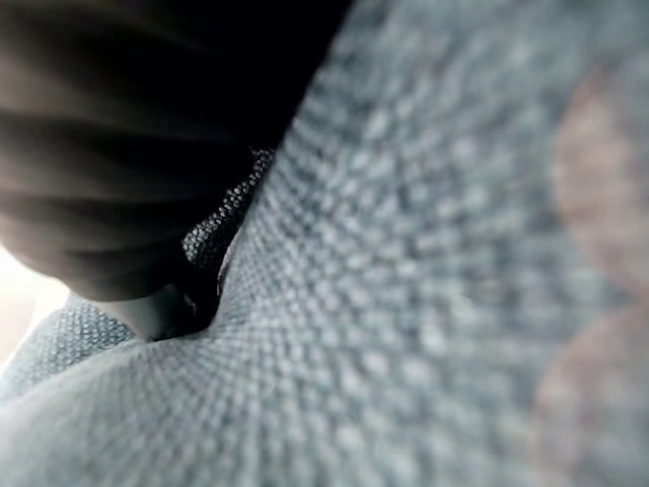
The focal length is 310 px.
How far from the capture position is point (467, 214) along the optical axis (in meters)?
0.032

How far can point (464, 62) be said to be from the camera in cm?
3.1

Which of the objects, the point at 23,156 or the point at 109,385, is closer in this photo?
the point at 23,156

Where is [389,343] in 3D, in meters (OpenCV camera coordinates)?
(0.009, 0.010, 0.035)

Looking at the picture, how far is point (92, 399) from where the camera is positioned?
71 mm

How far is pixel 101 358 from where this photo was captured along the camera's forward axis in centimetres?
9.0

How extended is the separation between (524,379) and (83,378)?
106 millimetres

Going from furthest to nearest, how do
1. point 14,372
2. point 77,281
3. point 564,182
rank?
1. point 14,372
2. point 77,281
3. point 564,182

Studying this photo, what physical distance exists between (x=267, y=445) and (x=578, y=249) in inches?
1.55

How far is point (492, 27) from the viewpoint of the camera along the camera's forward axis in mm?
29

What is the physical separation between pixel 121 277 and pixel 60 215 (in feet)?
0.067

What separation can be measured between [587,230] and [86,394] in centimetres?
10.1

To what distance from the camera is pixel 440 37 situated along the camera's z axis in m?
0.031

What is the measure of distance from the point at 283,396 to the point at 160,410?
0.081 feet

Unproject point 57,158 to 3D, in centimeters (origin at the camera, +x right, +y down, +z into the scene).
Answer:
(-3.3, -1.3, 4.0)

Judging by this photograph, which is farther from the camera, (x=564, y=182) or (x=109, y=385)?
(x=109, y=385)

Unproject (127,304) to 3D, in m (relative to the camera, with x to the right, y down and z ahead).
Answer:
(-0.043, 0.011, 0.070)

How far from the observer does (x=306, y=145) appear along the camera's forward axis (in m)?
0.044

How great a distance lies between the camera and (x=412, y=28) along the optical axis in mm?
33

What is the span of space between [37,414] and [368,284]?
0.097 meters

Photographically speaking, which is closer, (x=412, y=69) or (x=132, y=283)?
(x=412, y=69)

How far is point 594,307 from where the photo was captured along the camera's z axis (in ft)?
0.087

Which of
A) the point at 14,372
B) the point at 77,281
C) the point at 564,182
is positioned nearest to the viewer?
the point at 564,182
